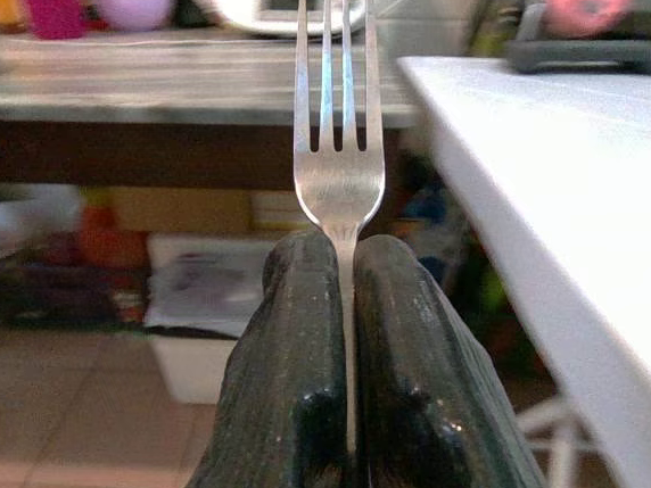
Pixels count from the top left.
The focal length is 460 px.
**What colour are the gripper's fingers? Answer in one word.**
Black

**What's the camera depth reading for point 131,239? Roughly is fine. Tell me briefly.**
Looking through the camera, point 131,239 is about 1064 millimeters away.

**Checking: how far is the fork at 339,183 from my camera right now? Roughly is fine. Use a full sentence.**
The camera is separated from the fork at 339,183 by 115 millimeters.

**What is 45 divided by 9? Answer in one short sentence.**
45 divided by 9 is 5.

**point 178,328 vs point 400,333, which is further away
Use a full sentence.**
In terms of distance to the camera, between point 178,328 and point 400,333 the larger belongs to point 178,328.

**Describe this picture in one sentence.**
Two dark gripper fingers hold a metal fork upright beside a white tabletop, with a blurry counter and stored items in the background.

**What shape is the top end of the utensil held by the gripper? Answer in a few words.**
Four long, straight prongs

